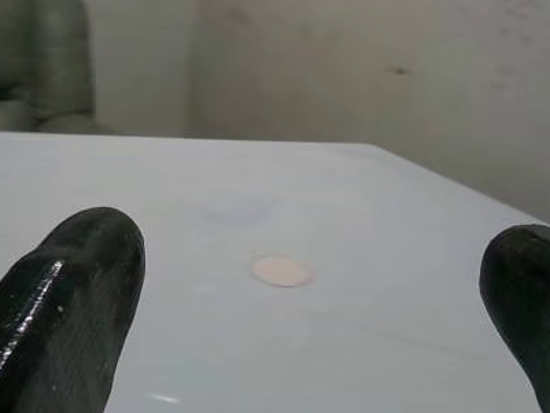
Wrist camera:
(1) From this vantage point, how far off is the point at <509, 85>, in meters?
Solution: 0.815
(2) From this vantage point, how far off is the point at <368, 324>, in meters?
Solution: 0.364
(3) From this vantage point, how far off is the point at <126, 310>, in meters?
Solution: 0.093
